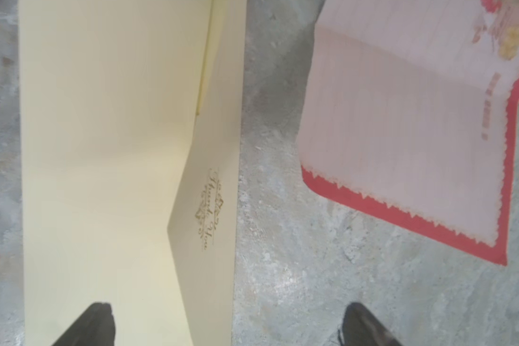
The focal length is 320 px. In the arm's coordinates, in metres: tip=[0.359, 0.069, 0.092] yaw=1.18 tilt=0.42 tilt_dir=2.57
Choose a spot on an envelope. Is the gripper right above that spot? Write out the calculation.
Envelope: at (108, 139)
Spot straight below the gripper: (214, 229)
Gap right in the picture ≈ -0.055 m
Gap up in the picture ≈ 0.045 m
Picture right, in the arm's axes = (cos(yaw), sin(yaw)) = (cos(1.18), sin(1.18)) = (0.381, 0.925)
Picture up, in the arm's axes = (-sin(yaw), cos(yaw)) = (-0.925, 0.381)
Move = gap right × picture right + gap up × picture up = -0.055 × (0.381, 0.925) + 0.045 × (-0.925, 0.381) = (-0.063, -0.034) m
Target = tip + move = (0.359, 0.069) + (-0.063, -0.034) = (0.296, 0.035) m
Length of the move = √((-0.063)² + (-0.034)²) = 0.072 m
Lined up (within 0.02 m)? 0.072 ≥ 0.02, so no
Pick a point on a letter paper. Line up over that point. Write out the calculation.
Letter paper: at (408, 70)
Spot straight below the gripper: (214, 229)
Gap right in the picture ≈ 0.108 m
Gap up in the picture ≈ 0.081 m
Picture right, in the arm's axes = (cos(yaw), sin(yaw)) = (cos(1.18), sin(1.18)) = (0.381, 0.925)
Picture up, in the arm's axes = (-sin(yaw), cos(yaw)) = (-0.925, 0.381)
Move = gap right × picture right + gap up × picture up = 0.108 × (0.381, 0.925) + 0.081 × (-0.925, 0.381) = (-0.034, 0.131) m
Target = tip + move = (0.359, 0.069) + (-0.034, 0.131) = (0.325, 0.200) m
Length of the move = √((-0.034)² + 0.131²) = 0.135 m
Lined up before the move (within 0.02 m)? 0.135 ≥ 0.02, so no
